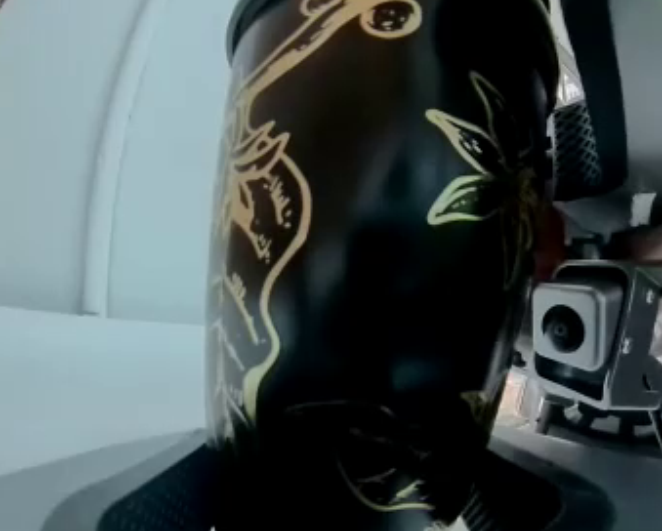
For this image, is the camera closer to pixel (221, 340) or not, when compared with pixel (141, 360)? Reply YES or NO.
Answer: YES
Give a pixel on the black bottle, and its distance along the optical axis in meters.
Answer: (366, 246), 0.06 meters
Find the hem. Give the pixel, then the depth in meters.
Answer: This photo doesn't show any hem.
